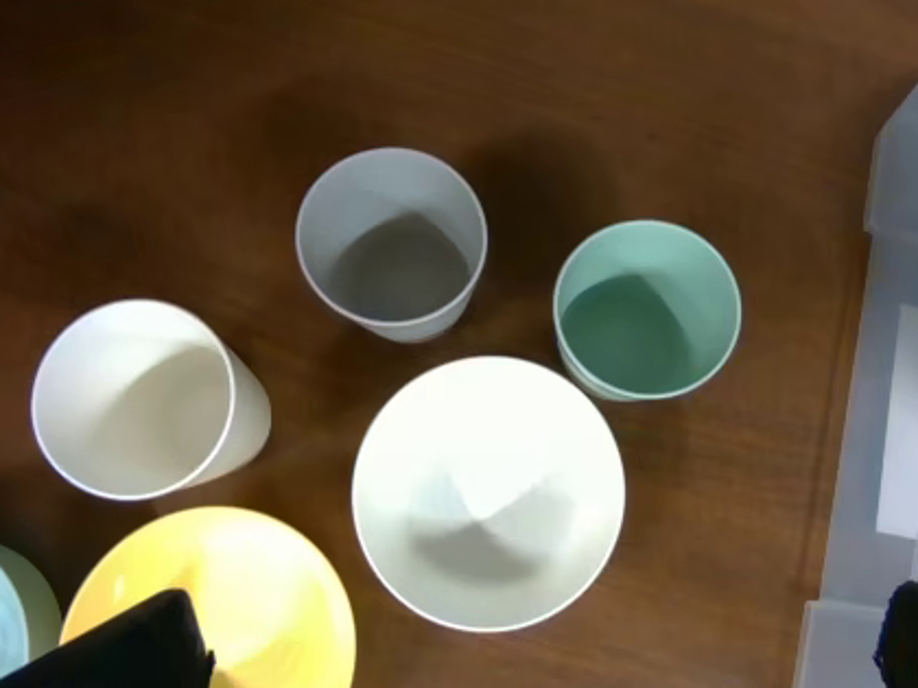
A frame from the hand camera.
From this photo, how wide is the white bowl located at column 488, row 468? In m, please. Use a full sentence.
For the white bowl located at column 488, row 468, the width is 0.120 m.
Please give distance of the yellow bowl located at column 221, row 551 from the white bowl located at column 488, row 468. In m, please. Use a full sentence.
The 3D distance between the yellow bowl located at column 221, row 551 and the white bowl located at column 488, row 468 comes to 0.132 m.
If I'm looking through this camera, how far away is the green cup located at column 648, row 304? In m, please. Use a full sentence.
Along the camera's viewing axis, the green cup located at column 648, row 304 is 0.370 m out.
